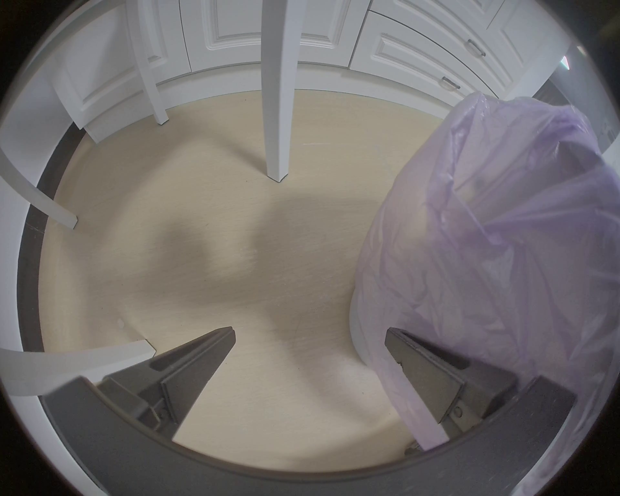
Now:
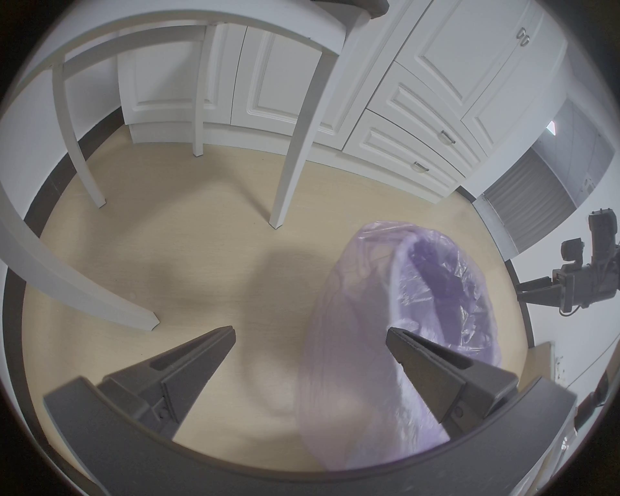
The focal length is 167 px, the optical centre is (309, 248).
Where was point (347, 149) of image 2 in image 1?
[355, 64]
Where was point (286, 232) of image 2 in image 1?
[296, 184]
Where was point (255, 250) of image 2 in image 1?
[255, 220]
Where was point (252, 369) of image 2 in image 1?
[283, 390]
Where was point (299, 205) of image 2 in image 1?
[306, 142]
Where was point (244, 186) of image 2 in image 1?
[225, 136]
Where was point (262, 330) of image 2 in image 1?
[286, 338]
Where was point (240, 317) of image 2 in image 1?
[252, 326]
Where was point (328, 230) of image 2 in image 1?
[355, 170]
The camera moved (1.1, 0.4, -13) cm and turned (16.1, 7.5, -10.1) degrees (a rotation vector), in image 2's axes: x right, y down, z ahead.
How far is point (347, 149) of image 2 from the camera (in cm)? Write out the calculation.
Match in image 1: (355, 64)
Lens distortion: too large to triangulate
Estimated depth ≈ 56.8 cm
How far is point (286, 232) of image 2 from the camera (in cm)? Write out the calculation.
Match in image 1: (296, 184)
Lens distortion: small
With the camera's turn undone = (296, 184) rotated by (-16.1, -7.5, 10.1) degrees = (282, 230)
Parallax in x = 282 − 286 = -4 px, too small to triangulate
Estimated depth ≈ 40.8 cm
